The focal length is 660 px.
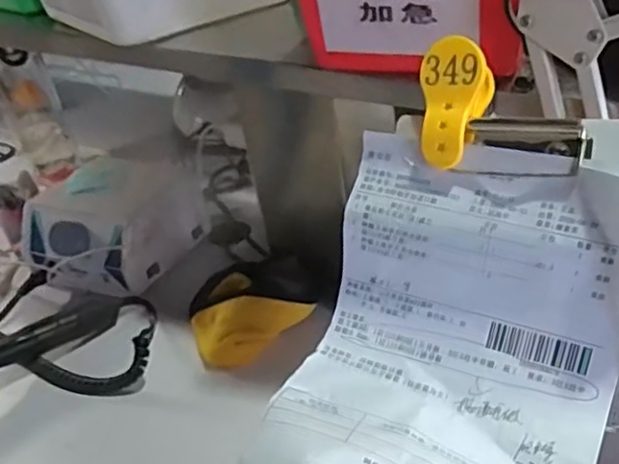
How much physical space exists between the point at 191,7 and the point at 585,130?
1.225 ft

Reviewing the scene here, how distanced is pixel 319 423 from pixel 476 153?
0.145 metres

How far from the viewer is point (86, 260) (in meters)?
0.680

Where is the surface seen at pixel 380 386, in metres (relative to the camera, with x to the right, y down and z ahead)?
(0.035, 0.076, 0.314)

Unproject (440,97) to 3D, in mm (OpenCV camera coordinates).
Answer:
(65, -64, 320)

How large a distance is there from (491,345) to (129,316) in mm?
428

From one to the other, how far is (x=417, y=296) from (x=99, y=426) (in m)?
0.329

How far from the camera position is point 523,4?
0.368 m

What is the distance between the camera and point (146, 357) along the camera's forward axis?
1.900ft

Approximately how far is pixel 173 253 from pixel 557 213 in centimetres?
49.1

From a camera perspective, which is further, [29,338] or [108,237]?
[108,237]

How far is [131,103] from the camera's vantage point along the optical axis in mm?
1243

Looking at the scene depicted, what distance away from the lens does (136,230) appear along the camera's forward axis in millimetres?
667

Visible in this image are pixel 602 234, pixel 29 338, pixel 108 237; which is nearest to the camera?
pixel 602 234

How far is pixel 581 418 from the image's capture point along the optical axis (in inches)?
11.03

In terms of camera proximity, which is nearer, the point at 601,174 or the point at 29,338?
the point at 601,174

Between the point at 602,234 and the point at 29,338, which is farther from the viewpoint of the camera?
the point at 29,338

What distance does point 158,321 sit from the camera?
0.648 m

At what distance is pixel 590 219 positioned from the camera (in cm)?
28.5

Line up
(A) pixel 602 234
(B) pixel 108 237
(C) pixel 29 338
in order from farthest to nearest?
(B) pixel 108 237 > (C) pixel 29 338 > (A) pixel 602 234

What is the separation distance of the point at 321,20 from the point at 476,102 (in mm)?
148

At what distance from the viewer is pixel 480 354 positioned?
312 mm

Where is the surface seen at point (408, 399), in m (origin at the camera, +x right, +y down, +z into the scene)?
(0.048, 0.080, 0.306)
